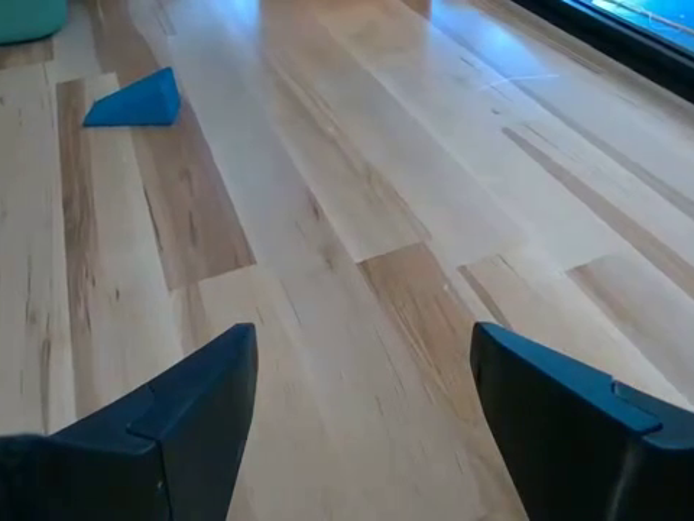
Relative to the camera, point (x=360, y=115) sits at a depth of 12.4 inches.
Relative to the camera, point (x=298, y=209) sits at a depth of 10.0 inches.
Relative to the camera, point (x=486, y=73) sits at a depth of 14.0 inches.
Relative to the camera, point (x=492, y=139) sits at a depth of 11.8 inches.
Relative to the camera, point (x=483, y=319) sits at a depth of 8.3 inches.
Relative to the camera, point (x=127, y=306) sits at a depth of 8.2 inches.
